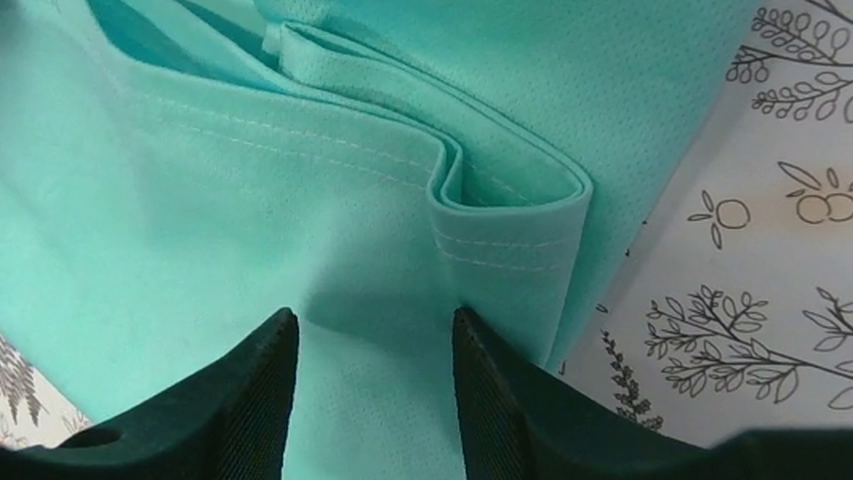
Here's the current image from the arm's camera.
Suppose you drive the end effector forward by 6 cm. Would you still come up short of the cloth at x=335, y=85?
No.

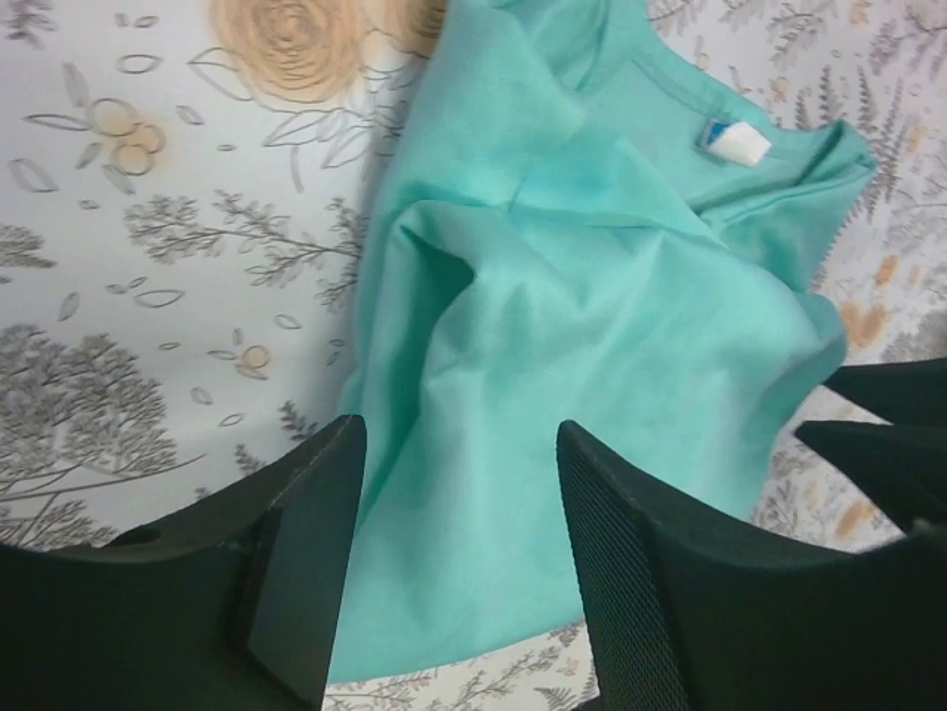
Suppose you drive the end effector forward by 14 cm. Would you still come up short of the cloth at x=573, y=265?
No.

